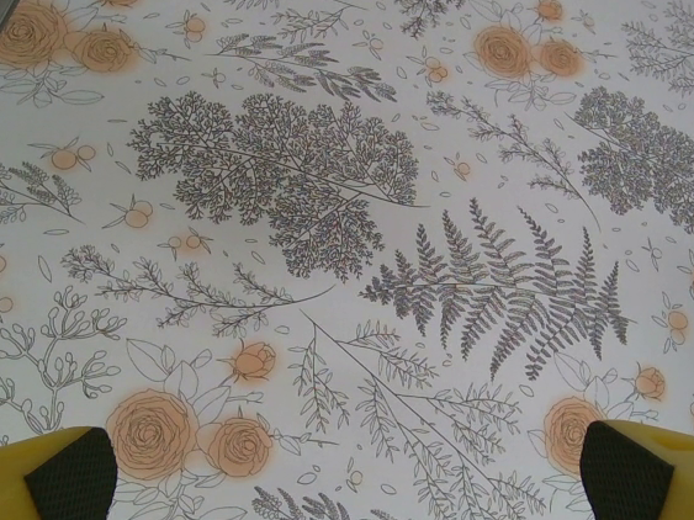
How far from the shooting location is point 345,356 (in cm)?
24.1

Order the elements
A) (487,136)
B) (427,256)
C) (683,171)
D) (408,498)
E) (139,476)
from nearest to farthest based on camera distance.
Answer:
(139,476), (408,498), (427,256), (487,136), (683,171)

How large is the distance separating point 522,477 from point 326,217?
16.8 cm

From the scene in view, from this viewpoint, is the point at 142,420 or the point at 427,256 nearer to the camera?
the point at 142,420

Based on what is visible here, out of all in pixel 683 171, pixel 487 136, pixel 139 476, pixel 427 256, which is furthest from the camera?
pixel 683 171

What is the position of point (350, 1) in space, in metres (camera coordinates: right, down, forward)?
(0.002, -0.162, 0.303)

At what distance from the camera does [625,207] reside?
302 mm

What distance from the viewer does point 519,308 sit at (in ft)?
0.88

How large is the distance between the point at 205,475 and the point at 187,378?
4.4cm

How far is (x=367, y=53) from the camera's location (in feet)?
0.96

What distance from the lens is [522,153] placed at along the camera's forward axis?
0.30 meters

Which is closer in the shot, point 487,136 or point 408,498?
point 408,498

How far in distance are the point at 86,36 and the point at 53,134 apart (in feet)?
0.20

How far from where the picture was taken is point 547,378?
26.0cm

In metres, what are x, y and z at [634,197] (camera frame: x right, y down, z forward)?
(0.181, -0.039, 0.305)

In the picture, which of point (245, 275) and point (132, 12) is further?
point (132, 12)

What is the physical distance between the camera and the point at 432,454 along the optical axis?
0.776 ft

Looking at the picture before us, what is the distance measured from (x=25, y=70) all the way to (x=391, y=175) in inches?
7.99

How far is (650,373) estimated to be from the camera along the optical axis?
0.27 m

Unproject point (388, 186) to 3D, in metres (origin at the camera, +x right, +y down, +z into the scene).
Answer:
(0.023, -0.041, 0.272)

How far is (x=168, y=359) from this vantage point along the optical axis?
0.735ft

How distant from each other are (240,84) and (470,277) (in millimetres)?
168

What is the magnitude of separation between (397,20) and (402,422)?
242 mm
